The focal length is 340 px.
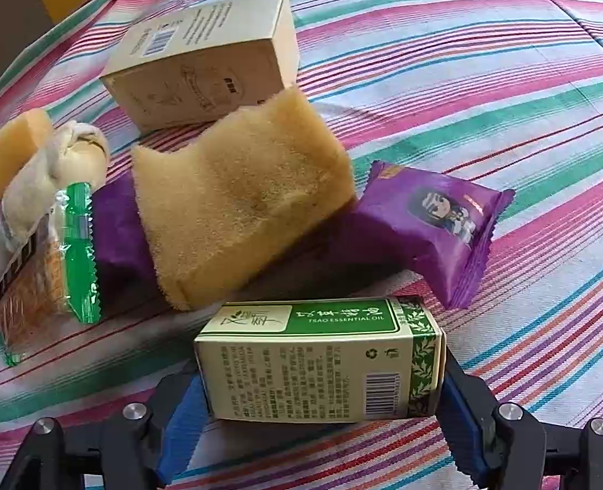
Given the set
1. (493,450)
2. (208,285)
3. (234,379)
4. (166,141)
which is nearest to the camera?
(493,450)

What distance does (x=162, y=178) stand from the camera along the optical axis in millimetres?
107

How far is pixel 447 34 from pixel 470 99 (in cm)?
6.4

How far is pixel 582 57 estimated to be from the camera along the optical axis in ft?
0.530

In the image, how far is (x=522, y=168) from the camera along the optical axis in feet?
0.453

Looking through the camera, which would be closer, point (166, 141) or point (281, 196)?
point (281, 196)

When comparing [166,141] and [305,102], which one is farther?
[166,141]

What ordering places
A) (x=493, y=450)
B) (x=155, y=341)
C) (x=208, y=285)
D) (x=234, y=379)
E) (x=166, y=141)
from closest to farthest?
(x=493, y=450)
(x=234, y=379)
(x=208, y=285)
(x=155, y=341)
(x=166, y=141)

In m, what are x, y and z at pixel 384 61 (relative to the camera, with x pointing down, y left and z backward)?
(-0.109, -0.048, -0.176)

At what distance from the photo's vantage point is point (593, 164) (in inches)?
5.20

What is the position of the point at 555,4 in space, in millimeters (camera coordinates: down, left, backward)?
(-231, -234, -189)

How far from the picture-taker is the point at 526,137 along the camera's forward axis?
14.4cm

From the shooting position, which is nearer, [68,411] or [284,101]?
[284,101]

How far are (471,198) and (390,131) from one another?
0.217ft

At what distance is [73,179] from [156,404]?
123 mm

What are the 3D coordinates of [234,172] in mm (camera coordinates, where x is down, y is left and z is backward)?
(-23, 21, -104)

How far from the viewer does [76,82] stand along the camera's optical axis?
0.224m

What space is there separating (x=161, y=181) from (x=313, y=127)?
0.176ft

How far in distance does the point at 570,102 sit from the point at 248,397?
23.4 centimetres

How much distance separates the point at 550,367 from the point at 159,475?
141 millimetres

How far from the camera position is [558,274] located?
117 mm

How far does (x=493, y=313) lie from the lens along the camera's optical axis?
4.62 inches

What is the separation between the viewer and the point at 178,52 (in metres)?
0.133
